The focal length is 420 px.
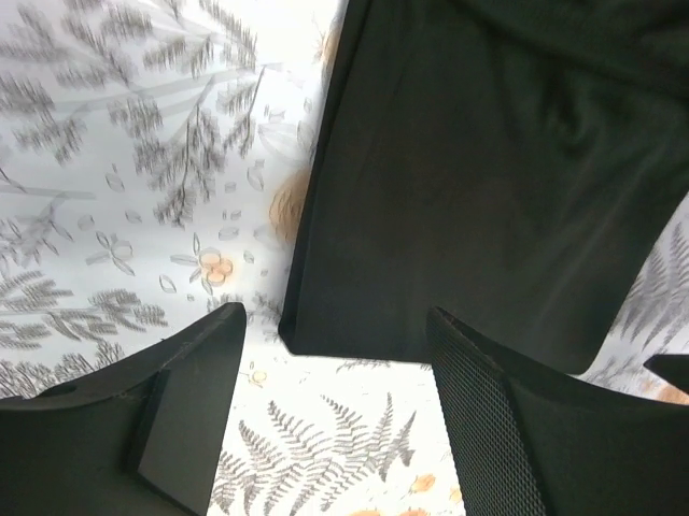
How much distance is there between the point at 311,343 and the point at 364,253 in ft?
0.179

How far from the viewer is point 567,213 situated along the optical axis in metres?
0.236

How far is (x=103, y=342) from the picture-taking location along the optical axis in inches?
7.62

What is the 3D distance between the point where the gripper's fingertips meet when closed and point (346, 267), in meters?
0.064

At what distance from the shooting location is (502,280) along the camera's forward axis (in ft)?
0.798

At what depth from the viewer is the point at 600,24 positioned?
0.194 metres

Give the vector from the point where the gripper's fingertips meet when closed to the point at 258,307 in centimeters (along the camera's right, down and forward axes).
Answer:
(-3.7, 0.5, 6.1)

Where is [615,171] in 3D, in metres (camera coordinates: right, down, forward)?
(0.156, -0.051, 0.234)

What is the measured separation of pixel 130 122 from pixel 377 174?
0.106 m

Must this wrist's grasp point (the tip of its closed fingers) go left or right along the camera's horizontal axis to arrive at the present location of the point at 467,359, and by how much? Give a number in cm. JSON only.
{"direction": "right", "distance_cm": 3.3}

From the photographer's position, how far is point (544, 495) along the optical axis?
2.62 inches

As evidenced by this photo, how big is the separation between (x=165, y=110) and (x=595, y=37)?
198mm

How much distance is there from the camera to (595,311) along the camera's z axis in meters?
0.274

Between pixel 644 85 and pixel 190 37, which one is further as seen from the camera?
pixel 644 85

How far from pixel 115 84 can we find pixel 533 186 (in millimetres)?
200

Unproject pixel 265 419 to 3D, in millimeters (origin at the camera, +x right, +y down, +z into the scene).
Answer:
(-40, 89, 238)

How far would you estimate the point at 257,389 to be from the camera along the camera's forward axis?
0.228 metres

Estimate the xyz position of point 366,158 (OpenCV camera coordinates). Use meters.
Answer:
(0.014, -0.047, 0.193)

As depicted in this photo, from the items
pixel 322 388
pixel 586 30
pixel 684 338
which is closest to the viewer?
pixel 586 30

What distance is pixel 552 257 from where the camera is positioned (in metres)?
0.246

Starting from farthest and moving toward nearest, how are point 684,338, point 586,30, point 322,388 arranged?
point 684,338, point 322,388, point 586,30

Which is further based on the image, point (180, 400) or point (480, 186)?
point (480, 186)

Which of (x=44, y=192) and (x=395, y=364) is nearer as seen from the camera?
(x=44, y=192)

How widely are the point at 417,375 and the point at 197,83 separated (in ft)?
0.650

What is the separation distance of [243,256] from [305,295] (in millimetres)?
35

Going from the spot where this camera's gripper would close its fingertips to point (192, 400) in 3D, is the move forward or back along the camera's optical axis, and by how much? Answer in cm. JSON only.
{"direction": "back", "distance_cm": 5.1}

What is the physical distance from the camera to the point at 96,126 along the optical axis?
6.33 inches
